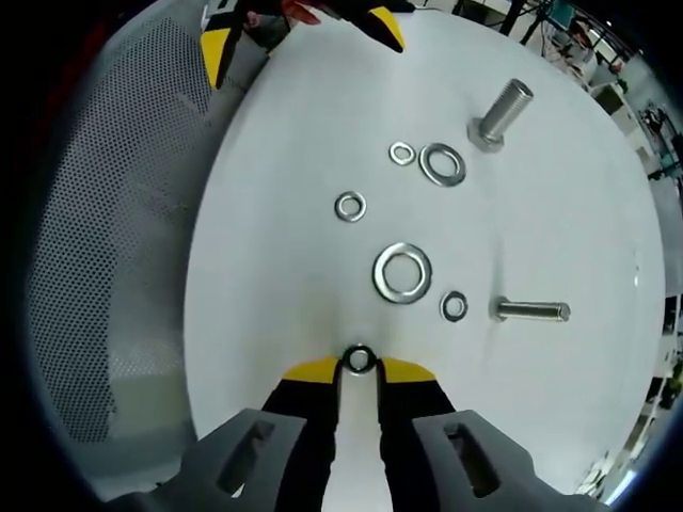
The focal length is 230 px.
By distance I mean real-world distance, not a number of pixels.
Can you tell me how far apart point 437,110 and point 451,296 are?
14.8 cm

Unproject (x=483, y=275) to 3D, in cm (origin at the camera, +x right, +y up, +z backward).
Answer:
(8.7, -1.0, -12.8)

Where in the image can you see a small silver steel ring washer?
(358, 360)

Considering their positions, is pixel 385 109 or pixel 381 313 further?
pixel 385 109

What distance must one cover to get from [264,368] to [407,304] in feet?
0.315

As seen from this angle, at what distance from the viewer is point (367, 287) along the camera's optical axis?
12.8 centimetres

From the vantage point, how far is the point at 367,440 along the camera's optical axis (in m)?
0.114

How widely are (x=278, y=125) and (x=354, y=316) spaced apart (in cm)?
14.9

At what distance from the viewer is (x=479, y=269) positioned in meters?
0.129

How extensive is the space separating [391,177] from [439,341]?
0.107 metres

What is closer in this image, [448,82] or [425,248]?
[425,248]

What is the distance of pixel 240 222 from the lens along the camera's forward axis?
0.444ft

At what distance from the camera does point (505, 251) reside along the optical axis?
13.0 cm

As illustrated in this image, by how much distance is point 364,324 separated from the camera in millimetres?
125

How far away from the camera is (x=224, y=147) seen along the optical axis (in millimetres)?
145

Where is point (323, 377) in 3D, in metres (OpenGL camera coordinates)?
(-0.011, -0.050, -0.088)

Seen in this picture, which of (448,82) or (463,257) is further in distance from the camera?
(448,82)

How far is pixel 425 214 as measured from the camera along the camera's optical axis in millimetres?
134
